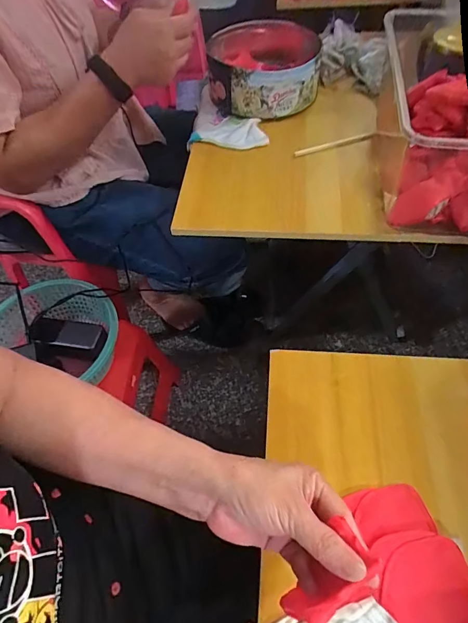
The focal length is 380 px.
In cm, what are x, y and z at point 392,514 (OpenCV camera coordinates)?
(14.3, 18.4, 34.3)

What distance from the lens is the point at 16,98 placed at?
58.8 cm

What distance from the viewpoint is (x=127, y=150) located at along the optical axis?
0.80 metres

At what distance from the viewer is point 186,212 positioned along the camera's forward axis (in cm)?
52.7

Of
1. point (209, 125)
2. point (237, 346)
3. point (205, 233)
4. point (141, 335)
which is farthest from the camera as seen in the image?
point (237, 346)

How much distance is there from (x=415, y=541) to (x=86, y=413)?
301 mm

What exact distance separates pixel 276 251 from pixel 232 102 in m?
0.38

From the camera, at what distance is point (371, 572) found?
24.6 centimetres

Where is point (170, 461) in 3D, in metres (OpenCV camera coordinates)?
(-0.050, 0.118, 0.298)

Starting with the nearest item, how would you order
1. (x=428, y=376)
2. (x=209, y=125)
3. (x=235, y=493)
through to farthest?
1. (x=235, y=493)
2. (x=428, y=376)
3. (x=209, y=125)

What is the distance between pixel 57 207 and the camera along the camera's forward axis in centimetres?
66.2

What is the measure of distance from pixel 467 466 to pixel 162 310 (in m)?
0.79

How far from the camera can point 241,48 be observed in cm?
69.5

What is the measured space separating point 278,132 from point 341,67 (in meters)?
0.23

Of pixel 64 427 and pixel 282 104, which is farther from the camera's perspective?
pixel 282 104

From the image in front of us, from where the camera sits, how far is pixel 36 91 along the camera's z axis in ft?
1.99

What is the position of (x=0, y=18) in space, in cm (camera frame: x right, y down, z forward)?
(-33.2, -41.7, 53.8)

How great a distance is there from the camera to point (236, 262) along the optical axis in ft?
2.26

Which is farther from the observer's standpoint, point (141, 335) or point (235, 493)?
point (141, 335)

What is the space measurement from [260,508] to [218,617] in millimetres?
175

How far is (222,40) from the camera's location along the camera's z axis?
2.292ft

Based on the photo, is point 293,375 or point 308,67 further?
point 308,67

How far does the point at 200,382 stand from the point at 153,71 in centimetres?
66.9
